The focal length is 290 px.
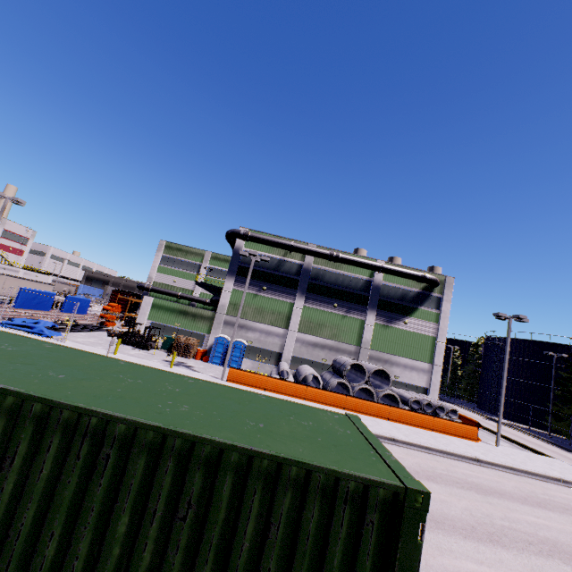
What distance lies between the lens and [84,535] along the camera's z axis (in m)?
2.27

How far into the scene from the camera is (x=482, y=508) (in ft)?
35.7

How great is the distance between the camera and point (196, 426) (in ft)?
8.51

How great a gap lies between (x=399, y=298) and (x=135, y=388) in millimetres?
32215

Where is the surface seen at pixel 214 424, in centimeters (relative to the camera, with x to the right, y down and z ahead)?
(-70, 133, 276)

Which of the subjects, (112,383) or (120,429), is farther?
(112,383)

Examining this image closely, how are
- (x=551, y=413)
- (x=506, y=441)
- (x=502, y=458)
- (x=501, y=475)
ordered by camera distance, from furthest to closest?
1. (x=551, y=413)
2. (x=506, y=441)
3. (x=502, y=458)
4. (x=501, y=475)

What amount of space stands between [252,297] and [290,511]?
29380mm

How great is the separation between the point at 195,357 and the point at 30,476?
28.0 meters

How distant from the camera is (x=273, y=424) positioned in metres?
3.16

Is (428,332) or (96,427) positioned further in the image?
(428,332)

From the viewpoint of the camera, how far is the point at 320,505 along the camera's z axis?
2361mm

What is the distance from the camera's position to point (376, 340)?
102 ft

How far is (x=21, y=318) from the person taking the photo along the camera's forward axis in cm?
2548

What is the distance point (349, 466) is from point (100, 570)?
2.12 metres

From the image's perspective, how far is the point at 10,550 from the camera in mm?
2236

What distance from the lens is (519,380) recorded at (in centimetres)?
4250

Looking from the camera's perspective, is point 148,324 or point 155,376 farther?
point 148,324

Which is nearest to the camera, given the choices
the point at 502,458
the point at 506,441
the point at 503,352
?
the point at 502,458

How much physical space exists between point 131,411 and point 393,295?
32.5 metres

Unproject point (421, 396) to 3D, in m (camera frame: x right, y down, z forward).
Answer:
(13.00, 10.60, 27.45)

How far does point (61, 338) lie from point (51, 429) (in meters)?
26.8

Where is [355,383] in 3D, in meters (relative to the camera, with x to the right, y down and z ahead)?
(5.90, 8.34, 24.36)
